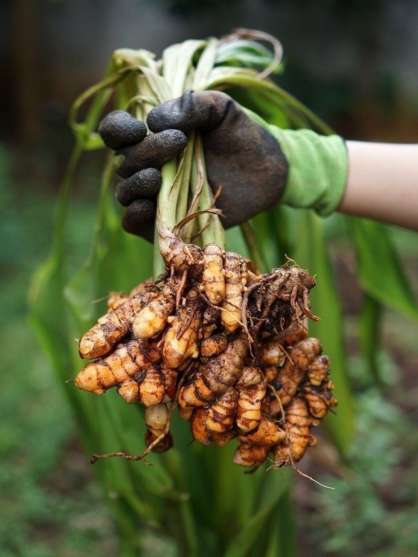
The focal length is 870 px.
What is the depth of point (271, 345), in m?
0.553
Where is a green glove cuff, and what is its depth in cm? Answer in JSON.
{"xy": [311, 168], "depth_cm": 64.9}
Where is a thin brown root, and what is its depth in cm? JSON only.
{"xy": [289, 443], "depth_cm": 54.1}
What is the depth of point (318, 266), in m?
0.775
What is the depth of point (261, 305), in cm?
53.4
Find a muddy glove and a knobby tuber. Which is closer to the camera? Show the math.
Muddy glove: pixel (226, 156), depth ~ 63.8 cm
Knobby tuber: pixel (215, 354), depth ~ 53.1 cm
Depths: 53.1 < 63.8
Closer to the camera: knobby tuber
